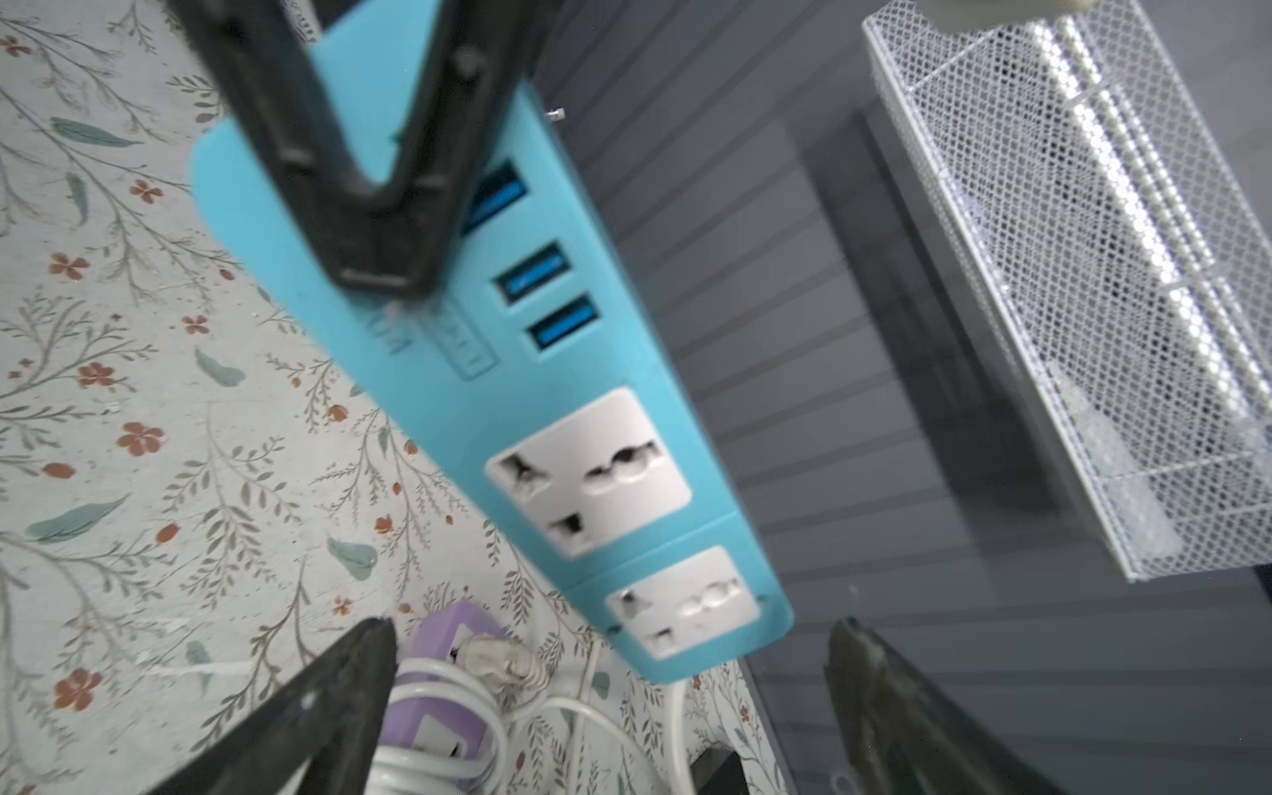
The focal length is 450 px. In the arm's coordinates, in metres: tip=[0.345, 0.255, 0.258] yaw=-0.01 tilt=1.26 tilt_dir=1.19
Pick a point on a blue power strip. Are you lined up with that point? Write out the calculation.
Blue power strip: pixel (532, 335)
Where the gripper would land, going straight down: (263, 696)
Gap right in the image: about -0.048 m (measured in the arm's xy plane; from this camera angle, the point appears right of the landing spot)
Gap up in the image: about 0.036 m
Image right, in the arm's axes = (cos(yaw), sin(yaw)) = (cos(-0.01), sin(-0.01)) = (1.000, -0.010)
Image up, in the arm's axes = (-sin(yaw), cos(yaw)) = (0.010, 1.000)
Move = gap right * image right + gap up * image up = -0.048 * (1.000, -0.010) + 0.036 * (0.010, 1.000) = (-0.048, 0.036) m
New position = tip + move = (0.345, 0.255) + (-0.048, 0.036) = (0.297, 0.291) m
Distance to move = sqrt((-0.048)^2 + 0.036^2) = 0.060 m
Lined up (within 0.02 m)? 0.060 >= 0.02, so no
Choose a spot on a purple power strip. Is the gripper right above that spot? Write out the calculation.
Purple power strip: pixel (430, 724)
Where the gripper would land, going straight down: (263, 696)
Gap right in the image: about 0.069 m
Gap up in the image: about -0.010 m
Image right, in the arm's axes = (cos(yaw), sin(yaw)) = (cos(-0.01), sin(-0.01)) = (1.000, -0.010)
Image up, in the arm's axes = (-sin(yaw), cos(yaw)) = (0.010, 1.000)
Move = gap right * image right + gap up * image up = 0.069 * (1.000, -0.010) + (-0.010) * (0.010, 1.000) = (0.069, -0.011) m
New position = tip + move = (0.345, 0.255) + (0.069, -0.011) = (0.414, 0.244) m
Distance to move = sqrt(0.069^2 + (-0.011)^2) = 0.070 m
Lined up (within 0.02 m)? 0.070 >= 0.02, so no
